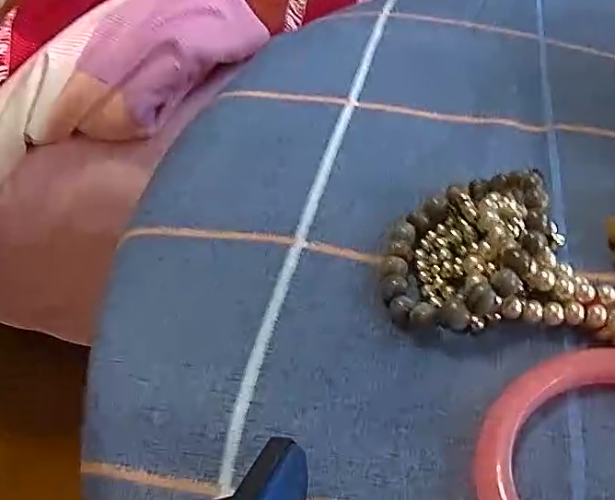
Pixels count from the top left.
Range to the patchwork quilt located at 92,14?
0.536 m

Is the blue checked tablecloth located at 368,179 less than 0.41 m away from where the picture was taken? (yes/no)
Yes

Distance, the patchwork quilt located at 92,14 to point 249,451?
0.544 m

which is deeper point 460,83 or point 249,451
Point 460,83

How far back from the lens is point 317,216?
0.199 m

